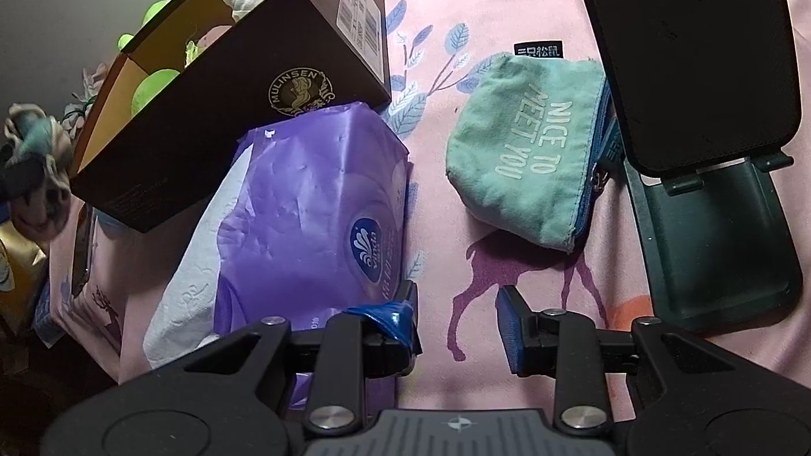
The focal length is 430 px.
If the aim is to nudge the purple tissue pack near (312, 234) so it ends up nearer the teal fabric pouch near (524, 146), should the gripper contact the purple tissue pack near (312, 234) on its left or right side from the camera's perspective?
Left
Using the usual image convention with the origin at the top-left corner, which has a greater row index: the purple tissue pack near (312, 234) or the teal fabric pouch near (524, 146)?
The purple tissue pack
If the teal fabric pouch near (524, 146) tows the purple tissue pack near (312, 234) behind it, which way is the pair heading in the image, left or right?
Right
